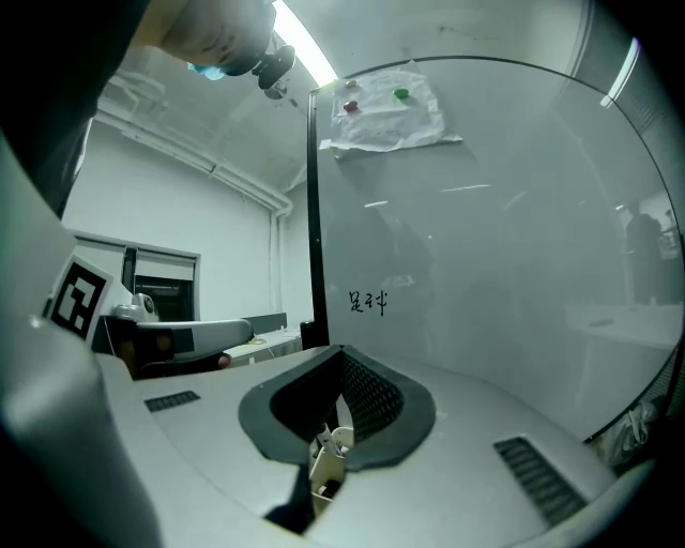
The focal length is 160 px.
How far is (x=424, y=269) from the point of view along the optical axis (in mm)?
172

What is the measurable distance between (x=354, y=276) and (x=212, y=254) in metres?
2.33

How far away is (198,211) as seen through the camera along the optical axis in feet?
5.28

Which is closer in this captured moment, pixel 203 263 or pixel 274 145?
pixel 203 263

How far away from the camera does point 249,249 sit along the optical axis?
2327 mm

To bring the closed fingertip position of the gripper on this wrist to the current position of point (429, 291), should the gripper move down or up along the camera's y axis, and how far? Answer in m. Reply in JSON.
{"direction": "up", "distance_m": 0.031}

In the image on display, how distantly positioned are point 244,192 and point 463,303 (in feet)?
9.22

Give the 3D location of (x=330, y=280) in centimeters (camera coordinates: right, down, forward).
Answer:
(-1.6, 1.2, 21.3)

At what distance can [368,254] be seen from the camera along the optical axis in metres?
0.20

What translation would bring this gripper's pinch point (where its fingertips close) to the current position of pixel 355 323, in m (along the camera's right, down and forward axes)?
(0.024, 0.012, 0.088)

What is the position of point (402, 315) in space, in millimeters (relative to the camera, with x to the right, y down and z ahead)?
(70, 50, 176)

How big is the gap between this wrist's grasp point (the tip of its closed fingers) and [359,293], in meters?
0.10

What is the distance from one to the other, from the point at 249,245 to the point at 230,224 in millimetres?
441

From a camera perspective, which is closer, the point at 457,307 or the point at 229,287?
the point at 457,307

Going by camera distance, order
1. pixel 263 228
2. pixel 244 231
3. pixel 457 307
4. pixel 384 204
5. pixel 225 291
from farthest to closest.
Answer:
pixel 263 228
pixel 244 231
pixel 225 291
pixel 384 204
pixel 457 307

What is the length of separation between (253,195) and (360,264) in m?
2.75

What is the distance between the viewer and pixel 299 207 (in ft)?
9.26

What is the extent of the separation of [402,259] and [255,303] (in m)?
2.59

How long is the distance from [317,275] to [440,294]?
0.510ft

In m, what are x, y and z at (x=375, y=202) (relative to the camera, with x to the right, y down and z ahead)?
(0.043, -0.090, 0.200)

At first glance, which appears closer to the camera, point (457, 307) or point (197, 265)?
point (457, 307)

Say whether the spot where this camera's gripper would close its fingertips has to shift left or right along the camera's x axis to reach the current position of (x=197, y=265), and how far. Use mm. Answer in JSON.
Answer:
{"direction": "left", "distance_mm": 1810}

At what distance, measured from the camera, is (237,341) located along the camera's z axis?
0.398 ft

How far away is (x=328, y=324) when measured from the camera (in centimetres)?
20.8

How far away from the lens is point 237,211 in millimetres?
2145

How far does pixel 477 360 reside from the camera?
0.14 metres

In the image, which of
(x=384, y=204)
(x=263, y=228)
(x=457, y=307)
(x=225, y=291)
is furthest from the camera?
(x=263, y=228)
